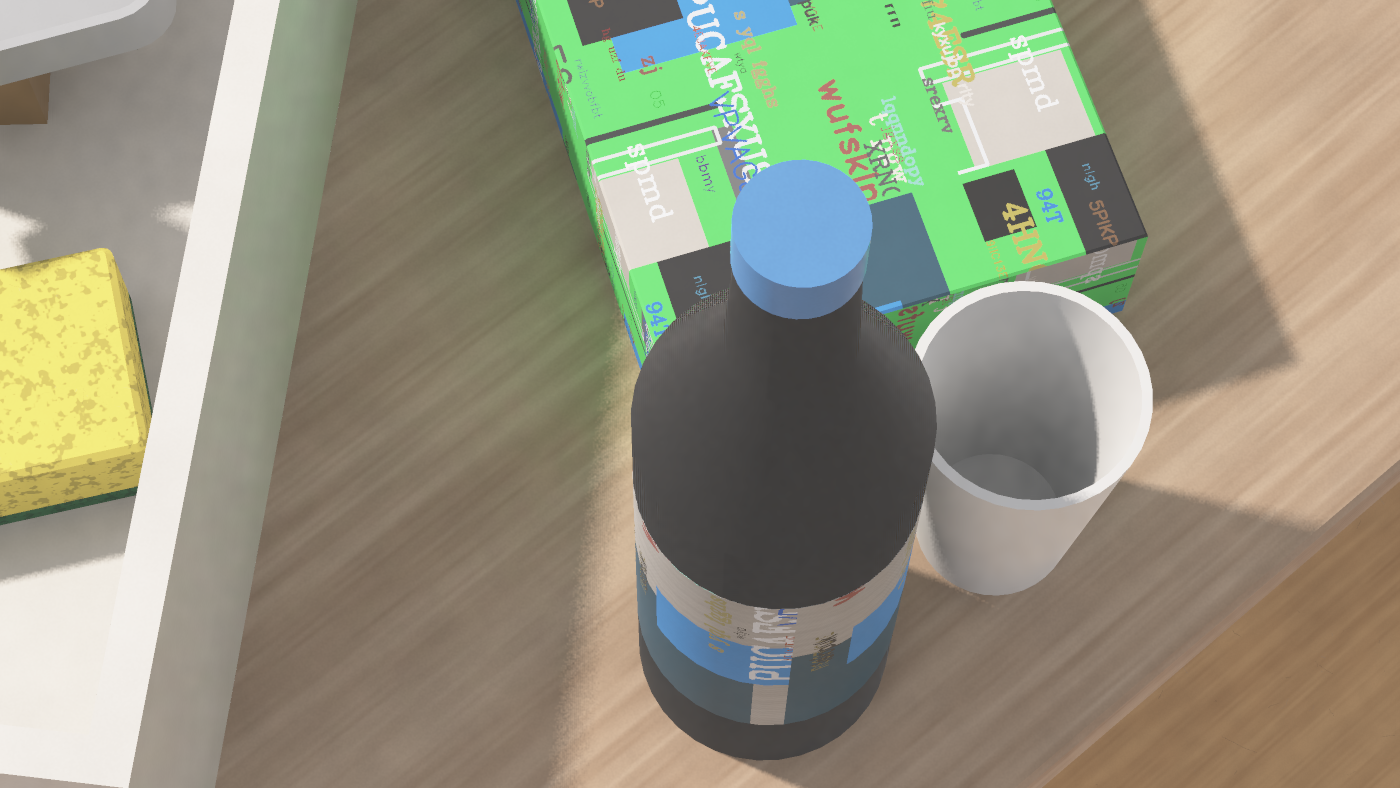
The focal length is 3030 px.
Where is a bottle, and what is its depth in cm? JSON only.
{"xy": [778, 479], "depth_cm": 71.5}
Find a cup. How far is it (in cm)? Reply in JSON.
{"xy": [1025, 429], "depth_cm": 92.3}
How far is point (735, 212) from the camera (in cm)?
64.4
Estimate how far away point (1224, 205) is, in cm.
97.8
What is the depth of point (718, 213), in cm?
91.2
